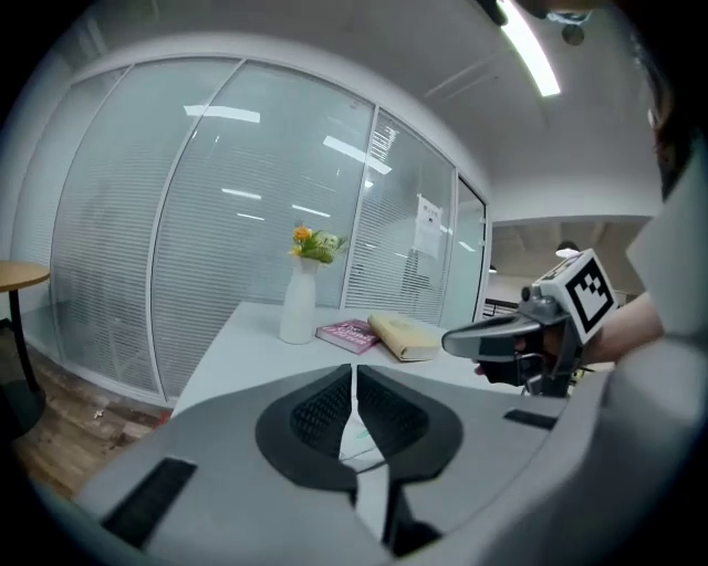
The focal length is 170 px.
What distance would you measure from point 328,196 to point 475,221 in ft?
6.82

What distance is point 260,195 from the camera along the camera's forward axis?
759 mm

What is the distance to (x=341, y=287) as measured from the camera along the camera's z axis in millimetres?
1023

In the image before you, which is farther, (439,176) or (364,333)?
(439,176)

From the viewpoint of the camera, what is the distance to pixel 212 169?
24.41 inches

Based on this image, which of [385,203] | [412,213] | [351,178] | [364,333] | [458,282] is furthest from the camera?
[458,282]

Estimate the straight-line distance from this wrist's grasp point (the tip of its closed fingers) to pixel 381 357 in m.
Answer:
0.37

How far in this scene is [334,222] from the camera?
3.149 ft

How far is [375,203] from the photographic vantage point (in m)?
1.08

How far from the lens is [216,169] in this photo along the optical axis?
24.74 inches

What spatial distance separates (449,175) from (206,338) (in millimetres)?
2506

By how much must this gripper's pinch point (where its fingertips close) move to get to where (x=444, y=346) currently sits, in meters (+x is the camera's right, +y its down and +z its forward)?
(0.098, 0.020, 0.063)

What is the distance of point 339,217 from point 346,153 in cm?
46.5

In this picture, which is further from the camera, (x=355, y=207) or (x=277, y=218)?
(x=355, y=207)

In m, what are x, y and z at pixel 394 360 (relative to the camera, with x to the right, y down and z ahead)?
(0.112, 0.211, 0.424)

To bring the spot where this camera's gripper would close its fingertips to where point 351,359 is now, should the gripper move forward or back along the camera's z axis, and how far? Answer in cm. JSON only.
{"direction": "forward", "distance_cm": 29.3}

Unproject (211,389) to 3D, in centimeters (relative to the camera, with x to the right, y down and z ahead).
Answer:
(-22.1, 16.7, 18.8)

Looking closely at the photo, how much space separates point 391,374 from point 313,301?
15.44 inches

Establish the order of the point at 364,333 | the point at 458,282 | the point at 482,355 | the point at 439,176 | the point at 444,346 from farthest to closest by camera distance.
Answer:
1. the point at 458,282
2. the point at 439,176
3. the point at 364,333
4. the point at 444,346
5. the point at 482,355

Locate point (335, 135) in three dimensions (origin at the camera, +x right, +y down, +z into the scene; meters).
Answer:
(-0.115, -0.986, 0.890)

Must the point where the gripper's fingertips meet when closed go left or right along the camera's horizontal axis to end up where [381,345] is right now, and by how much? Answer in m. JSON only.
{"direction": "right", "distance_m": 0.083}

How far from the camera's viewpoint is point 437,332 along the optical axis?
783mm

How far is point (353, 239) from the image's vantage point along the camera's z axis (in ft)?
3.35

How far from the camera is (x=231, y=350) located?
1.032ft

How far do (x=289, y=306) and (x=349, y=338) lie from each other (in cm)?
19.0

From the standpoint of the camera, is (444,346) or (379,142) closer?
(444,346)

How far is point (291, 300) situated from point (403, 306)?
103.4 centimetres
